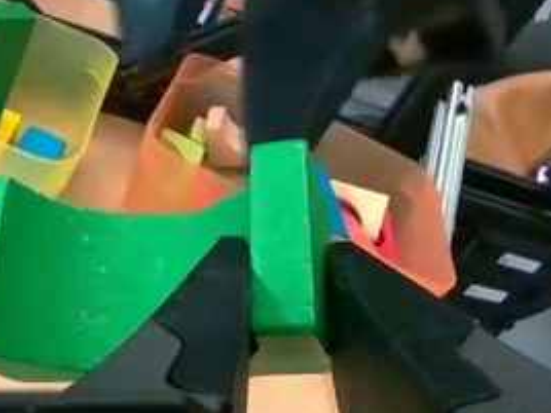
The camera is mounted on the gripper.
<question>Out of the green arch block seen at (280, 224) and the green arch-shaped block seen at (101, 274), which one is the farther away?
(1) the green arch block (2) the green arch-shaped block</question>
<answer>2</answer>
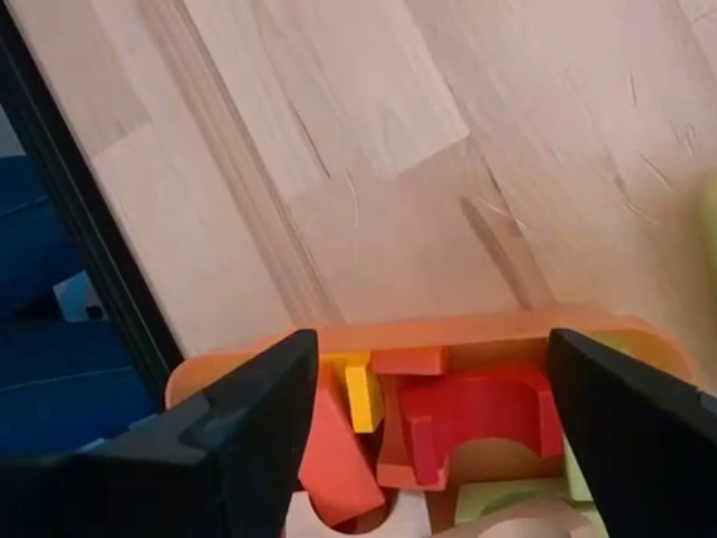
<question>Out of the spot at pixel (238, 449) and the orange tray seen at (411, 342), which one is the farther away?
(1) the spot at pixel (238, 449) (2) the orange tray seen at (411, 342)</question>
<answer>2</answer>
